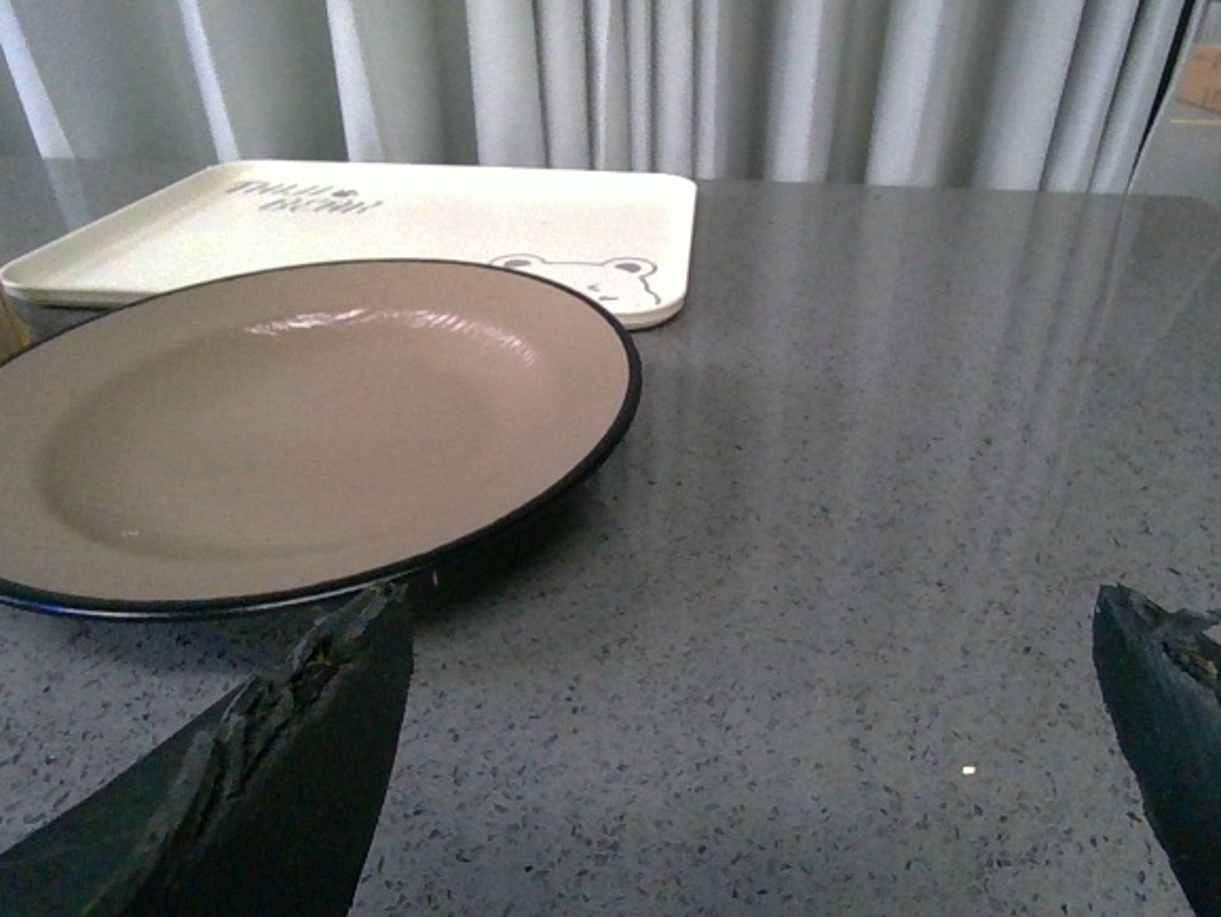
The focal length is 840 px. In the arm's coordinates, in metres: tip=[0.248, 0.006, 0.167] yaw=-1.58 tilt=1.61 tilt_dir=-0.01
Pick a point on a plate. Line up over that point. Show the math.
Plate: at (288, 421)
Spot straight below the gripper: below the image
Gap right in the image ≈ -0.158 m
Gap up in the image ≈ 0.210 m
Image right, in the arm's axes = (cos(yaw), sin(yaw)) = (cos(-1.58), sin(-1.58)) = (-0.009, -1.000)
Image up, in the arm's axes = (-sin(yaw), cos(yaw)) = (1.000, -0.009)
Move = gap right × image right + gap up × image up = -0.158 × (-0.009, -1.000) + 0.210 × (1.000, -0.009) = (0.211, 0.156) m
Target = tip + move = (0.248, 0.006) + (0.211, 0.156) = (0.459, 0.162) m
Distance to move = √(0.211² + 0.156²) = 0.262 m
Lined up to begin with (within 0.02 m)? 0.262 ≥ 0.02, so no
